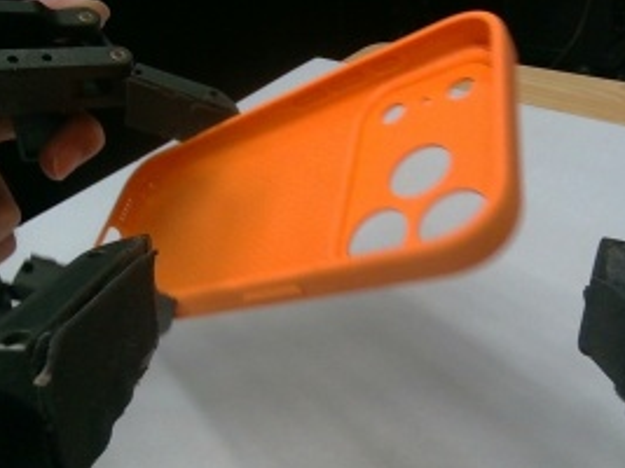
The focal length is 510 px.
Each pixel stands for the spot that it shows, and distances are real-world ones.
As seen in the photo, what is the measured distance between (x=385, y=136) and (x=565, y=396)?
6.54 inches

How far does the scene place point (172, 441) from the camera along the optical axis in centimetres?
26.5

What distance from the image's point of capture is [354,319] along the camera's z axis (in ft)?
0.967

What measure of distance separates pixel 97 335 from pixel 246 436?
0.671ft

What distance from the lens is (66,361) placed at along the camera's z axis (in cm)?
6.4

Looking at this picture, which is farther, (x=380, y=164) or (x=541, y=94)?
(x=541, y=94)

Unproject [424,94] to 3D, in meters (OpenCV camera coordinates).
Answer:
(0.030, -0.037, 0.135)

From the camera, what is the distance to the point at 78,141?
0.617 ft

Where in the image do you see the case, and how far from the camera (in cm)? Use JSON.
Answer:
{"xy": [338, 190], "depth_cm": 13.7}

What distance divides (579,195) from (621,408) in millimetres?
150

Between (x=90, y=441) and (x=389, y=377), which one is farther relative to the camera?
(x=389, y=377)

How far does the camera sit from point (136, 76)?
0.177 m

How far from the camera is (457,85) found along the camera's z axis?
0.130m

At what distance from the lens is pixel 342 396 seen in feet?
0.850

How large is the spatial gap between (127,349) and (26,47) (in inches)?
5.63

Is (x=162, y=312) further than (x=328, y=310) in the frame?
No

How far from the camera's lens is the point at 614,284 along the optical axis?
0.274 feet

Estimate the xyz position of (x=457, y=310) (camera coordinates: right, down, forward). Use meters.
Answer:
(0.080, 0.042, 0.280)
